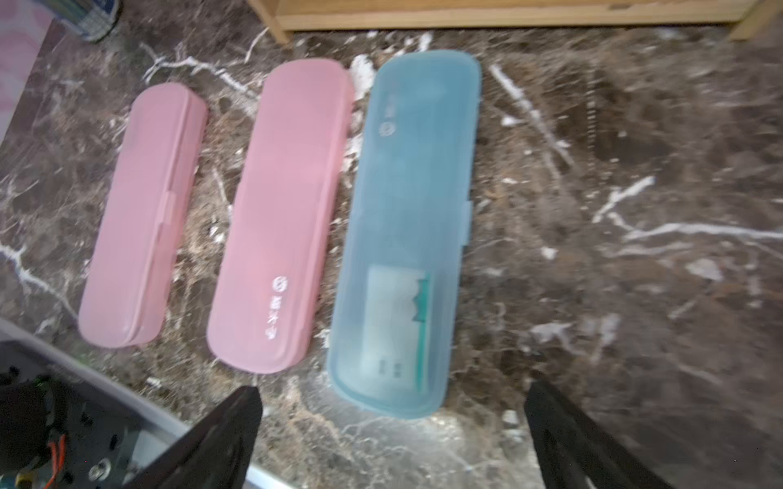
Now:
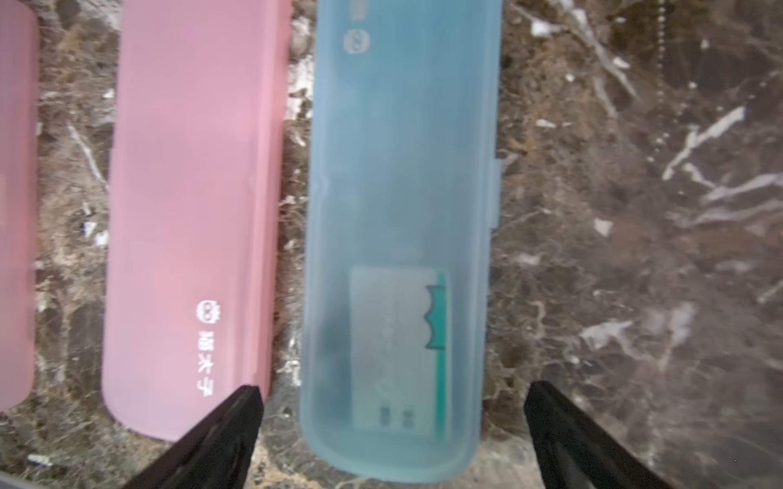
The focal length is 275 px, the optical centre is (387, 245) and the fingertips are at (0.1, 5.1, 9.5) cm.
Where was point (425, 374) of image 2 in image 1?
[411, 339]
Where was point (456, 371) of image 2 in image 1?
[432, 340]
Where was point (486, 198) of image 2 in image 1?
[460, 225]
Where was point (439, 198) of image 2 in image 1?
[430, 224]
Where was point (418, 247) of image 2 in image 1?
[414, 254]
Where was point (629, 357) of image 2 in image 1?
[568, 351]
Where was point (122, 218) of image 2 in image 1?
[239, 225]
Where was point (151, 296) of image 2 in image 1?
[247, 272]
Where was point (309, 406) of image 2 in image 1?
[334, 353]
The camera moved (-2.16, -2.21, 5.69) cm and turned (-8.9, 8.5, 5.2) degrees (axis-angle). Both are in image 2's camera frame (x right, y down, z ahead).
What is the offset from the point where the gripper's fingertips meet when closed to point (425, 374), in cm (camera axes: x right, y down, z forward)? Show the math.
Same point in image 1: (411, 339)
Lens distortion: small
Corrected for the turn = (411, 339) rotated by (8.9, -8.5, -5.2) degrees = (376, 292)
Shift in y = 292 - 374 = -82 px
Pixels from centre = 292 - 245 = 47 px
Depth = (focal length * move down - pixels from centre * move ahead) / shift = (275 * (-2.21) - 47 * 5.69) / (-82) = (-607.75 - 267.43) / (-82) = -875.18 / (-82) = 10.7 cm
Right of the camera ~ 1.5 cm
Down from the camera ~ 4.7 cm
Offset = (right, down, depth) - fingertips = (1.5, 4.7, 10.7) - (0.1, 5.1, 9.5) = (1.4, -0.4, 1.2) cm
Is that point where the fingertips would close? maybe
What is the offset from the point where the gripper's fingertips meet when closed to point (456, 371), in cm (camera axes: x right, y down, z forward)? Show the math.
Same point in image 1: (432, 340)
Lens distortion: small
Corrected for the turn = (432, 340) rotated by (8.9, -8.5, -5.2) degrees = (396, 291)
Shift in y = 291 - 371 = -80 px
Pixels from centre = 291 - 245 = 46 px
Depth = (focal length * move down - pixels from centre * move ahead) / shift = (275 * (-2.21) - 46 * 5.69) / (-80) = (-607.75 - 261.74) / (-80) = -869.49 / (-80) = 10.9 cm
Right of the camera ~ 2.7 cm
Down from the camera ~ 4.7 cm
Offset = (right, down, depth) - fingertips = (2.7, 4.7, 10.9) - (0.1, 5.1, 9.5) = (2.6, -0.4, 1.4) cm
Is that point where the fingertips would close? maybe
